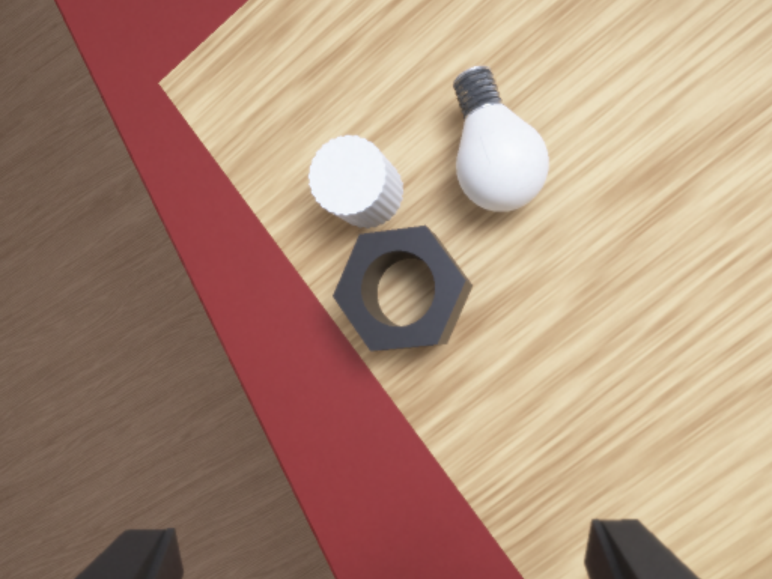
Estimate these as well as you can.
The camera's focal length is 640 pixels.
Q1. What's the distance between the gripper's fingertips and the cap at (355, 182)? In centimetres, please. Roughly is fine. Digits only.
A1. 13

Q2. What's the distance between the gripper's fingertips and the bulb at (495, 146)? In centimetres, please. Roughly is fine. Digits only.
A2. 13

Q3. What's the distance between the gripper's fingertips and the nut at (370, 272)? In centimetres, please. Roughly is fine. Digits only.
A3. 12

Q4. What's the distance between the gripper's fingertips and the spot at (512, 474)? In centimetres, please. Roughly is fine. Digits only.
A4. 11

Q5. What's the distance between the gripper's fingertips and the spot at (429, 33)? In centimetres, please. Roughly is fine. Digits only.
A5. 18

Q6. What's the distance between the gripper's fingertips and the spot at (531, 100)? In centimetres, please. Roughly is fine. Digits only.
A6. 16

